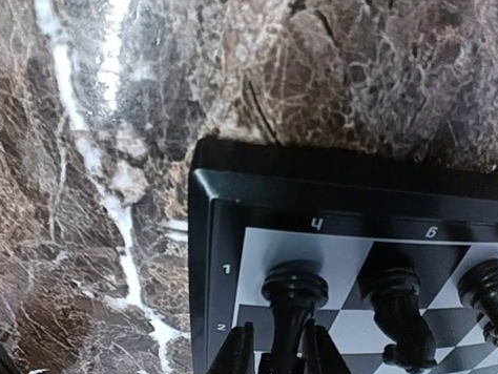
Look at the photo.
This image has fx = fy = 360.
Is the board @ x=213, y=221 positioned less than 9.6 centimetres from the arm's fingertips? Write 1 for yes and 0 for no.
1

